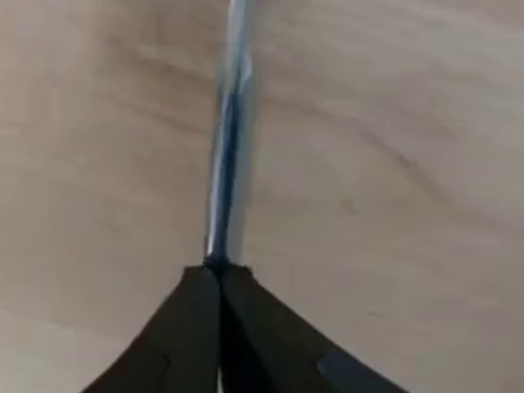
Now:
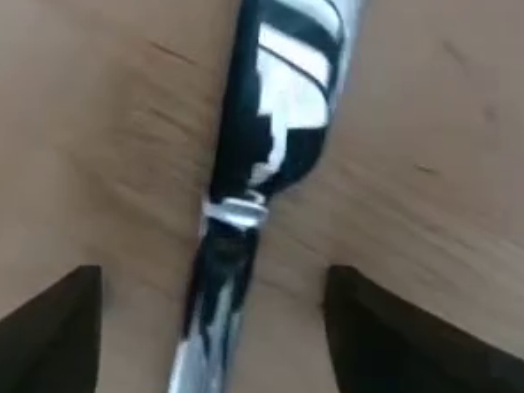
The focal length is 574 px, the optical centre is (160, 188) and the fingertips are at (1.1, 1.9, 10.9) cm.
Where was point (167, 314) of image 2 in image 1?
[200, 146]
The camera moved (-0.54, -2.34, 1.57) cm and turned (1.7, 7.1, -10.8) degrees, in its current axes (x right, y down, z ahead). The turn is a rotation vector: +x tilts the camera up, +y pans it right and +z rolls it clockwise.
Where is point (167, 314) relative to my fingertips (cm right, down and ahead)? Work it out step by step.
Match in image 1: (200, 146)
Lens distortion: small
With the camera's turn undone = (200, 146) rotated by (-1.7, -7.1, 10.8) degrees = (135, 165)
Shift in y = 165 - 314 = -149 px
Pixels from centre = 165 - 188 = -23 px
Depth = (focal length * move down - pixels from centre * move ahead) / shift = (574 * (-2.34) - (-23) * 1.57) / (-149) = (-1343.16 - (-36.11)) / (-149) = -1307.05 / (-149) = 8.8 cm
Right of the camera = (x - centre x) * depth / focal length = (167 - 160) * 8.8 / 574 = 0.1 cm
Down from the camera = (y - centre y) * depth / focal length = (314 - 188) * 8.8 / 574 = 1.9 cm
Offset = (right, down, depth) - fingertips = (0.1, 1.9, 8.8) - (1.1, 1.9, 10.9) = (-1.0, 0.0, -2.1) cm
Between the fingers? yes
